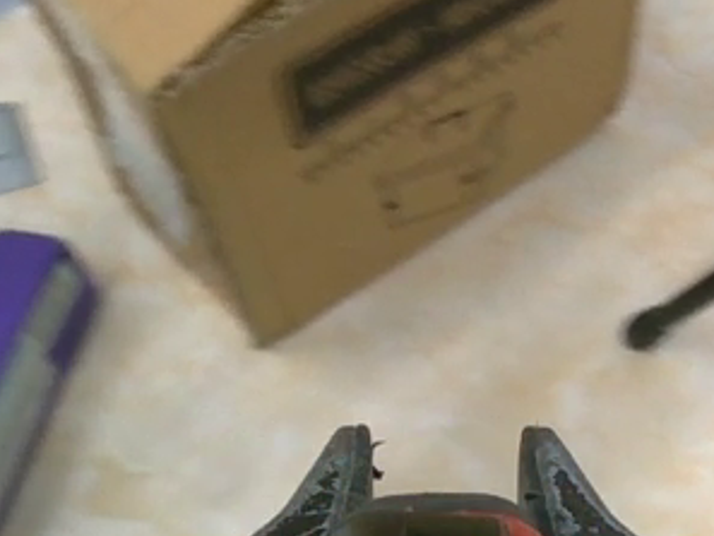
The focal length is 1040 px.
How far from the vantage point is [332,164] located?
1.492ft

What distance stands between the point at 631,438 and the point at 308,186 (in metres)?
0.184

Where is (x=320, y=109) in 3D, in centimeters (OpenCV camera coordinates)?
(-1.3, -6.4, 42.7)

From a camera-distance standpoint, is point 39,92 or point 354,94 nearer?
point 354,94

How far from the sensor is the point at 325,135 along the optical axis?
1.441 ft

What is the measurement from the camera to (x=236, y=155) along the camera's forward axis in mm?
416

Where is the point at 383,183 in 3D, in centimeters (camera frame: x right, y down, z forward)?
(1.3, -3.9, 48.5)

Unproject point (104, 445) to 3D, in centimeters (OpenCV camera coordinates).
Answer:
(-11.7, 8.4, 50.3)

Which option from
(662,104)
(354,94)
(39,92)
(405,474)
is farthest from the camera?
(39,92)

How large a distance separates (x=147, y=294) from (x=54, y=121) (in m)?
0.148

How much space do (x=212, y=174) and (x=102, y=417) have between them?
158 mm

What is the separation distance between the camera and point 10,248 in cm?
51.4

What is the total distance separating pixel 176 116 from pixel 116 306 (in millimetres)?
190

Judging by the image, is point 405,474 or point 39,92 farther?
point 39,92

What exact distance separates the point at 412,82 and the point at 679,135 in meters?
0.196

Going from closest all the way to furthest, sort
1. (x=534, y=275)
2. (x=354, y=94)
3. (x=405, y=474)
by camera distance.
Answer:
(x=354, y=94) → (x=405, y=474) → (x=534, y=275)

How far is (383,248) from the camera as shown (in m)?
0.521

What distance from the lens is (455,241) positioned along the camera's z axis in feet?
1.788

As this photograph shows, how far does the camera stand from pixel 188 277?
0.555 metres

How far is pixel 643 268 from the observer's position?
1.702ft

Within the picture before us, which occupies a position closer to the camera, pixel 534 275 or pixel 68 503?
pixel 68 503

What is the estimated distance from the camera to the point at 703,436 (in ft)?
1.506

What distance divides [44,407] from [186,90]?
0.203 metres
